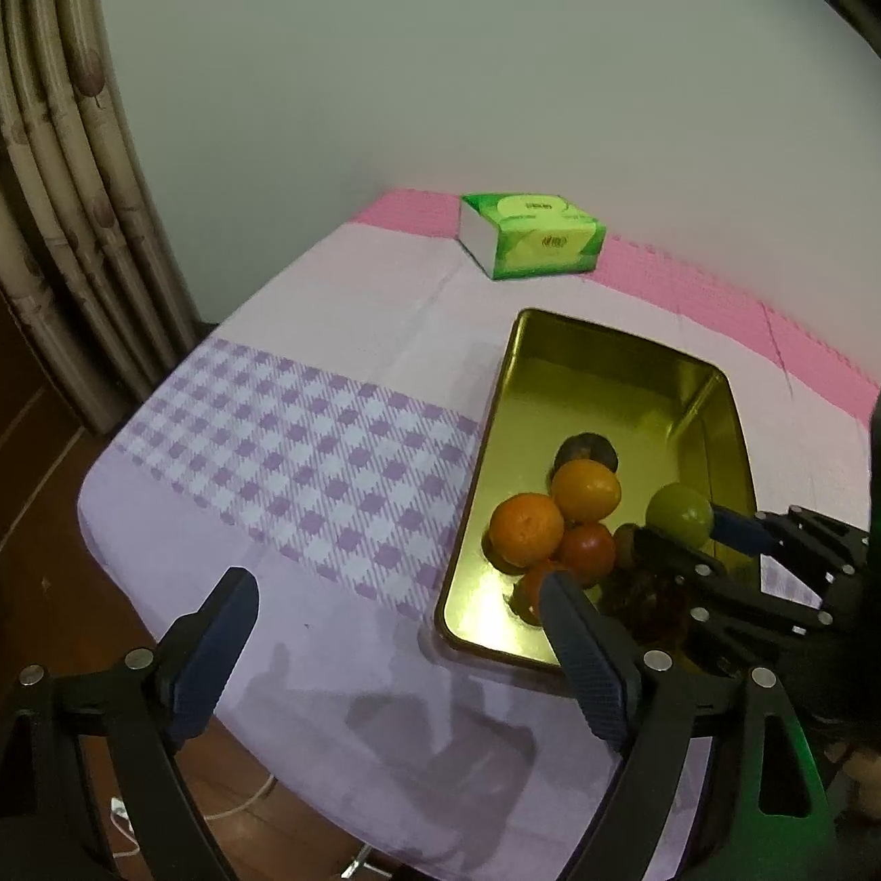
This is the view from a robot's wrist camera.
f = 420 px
Before I pick it up, is the orange fruit near (528,524) wider than 0.079 m? Write 1 for yes and 0 for no.
Answer: 0
How long would a straight line from the orange fruit near (528,524) to the green tissue pack near (516,234) be? Answer in meters. Leave out the unit.
Answer: 0.281
please estimate depth for the green tissue pack
Answer in meters. Leave out the unit.
Answer: 0.340
